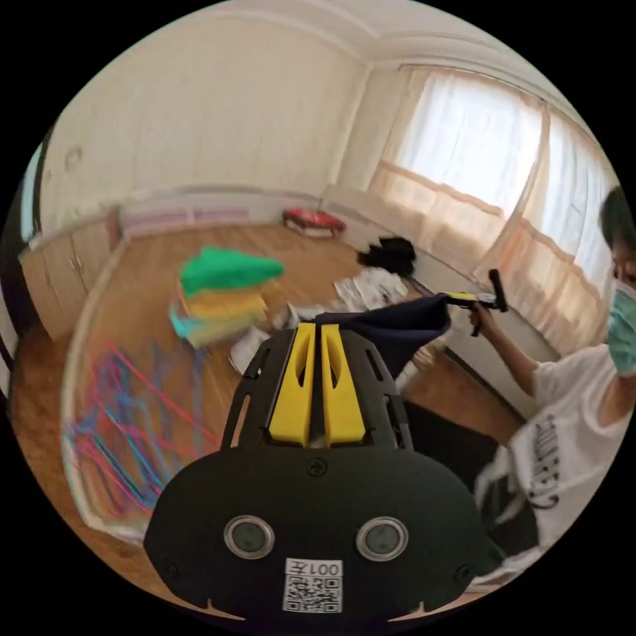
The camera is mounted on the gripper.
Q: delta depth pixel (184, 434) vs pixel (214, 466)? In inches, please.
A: 10.8 in.
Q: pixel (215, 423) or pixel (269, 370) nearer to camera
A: Pixel (269, 370).
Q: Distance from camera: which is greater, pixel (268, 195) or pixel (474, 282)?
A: Pixel (268, 195).
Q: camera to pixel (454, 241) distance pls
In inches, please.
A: 49.6 in.
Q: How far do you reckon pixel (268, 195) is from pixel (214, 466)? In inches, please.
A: 87.0 in.
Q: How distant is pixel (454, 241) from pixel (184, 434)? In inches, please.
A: 77.4 in.
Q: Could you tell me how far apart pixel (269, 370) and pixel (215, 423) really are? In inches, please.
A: 16.9 in.
